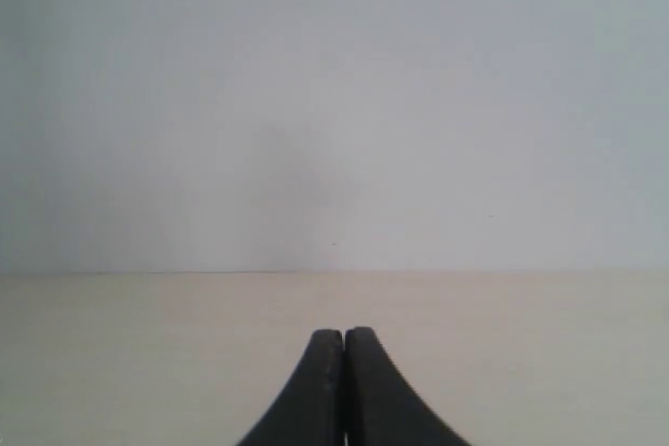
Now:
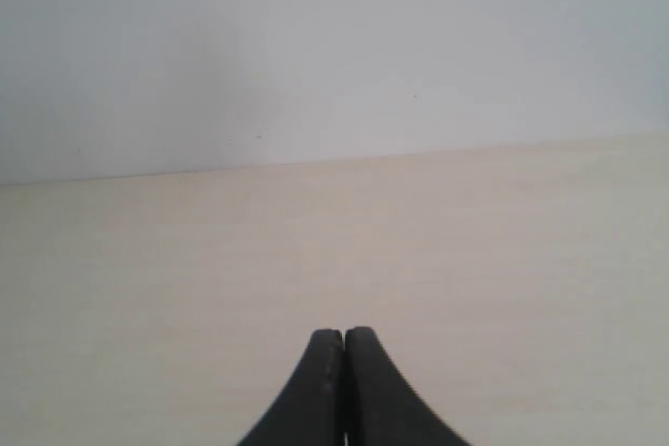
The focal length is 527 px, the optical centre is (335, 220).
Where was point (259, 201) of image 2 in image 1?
[332, 308]
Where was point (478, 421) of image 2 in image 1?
out of view
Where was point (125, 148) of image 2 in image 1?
[212, 247]
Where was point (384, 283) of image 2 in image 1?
[456, 411]
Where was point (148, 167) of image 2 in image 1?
[229, 266]
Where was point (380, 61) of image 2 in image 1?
[457, 183]
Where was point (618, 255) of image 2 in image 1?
out of view
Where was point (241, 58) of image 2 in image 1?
[327, 173]
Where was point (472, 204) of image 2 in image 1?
[549, 332]
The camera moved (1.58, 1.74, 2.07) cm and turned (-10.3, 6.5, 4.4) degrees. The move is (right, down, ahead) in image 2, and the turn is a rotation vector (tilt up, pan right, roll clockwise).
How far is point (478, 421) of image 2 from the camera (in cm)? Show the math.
In image 1: out of view, so can't triangulate
Depth ≈ 33.5 cm
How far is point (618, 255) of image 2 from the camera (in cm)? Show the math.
In image 1: out of view, so can't triangulate
Depth ≈ 47.8 cm
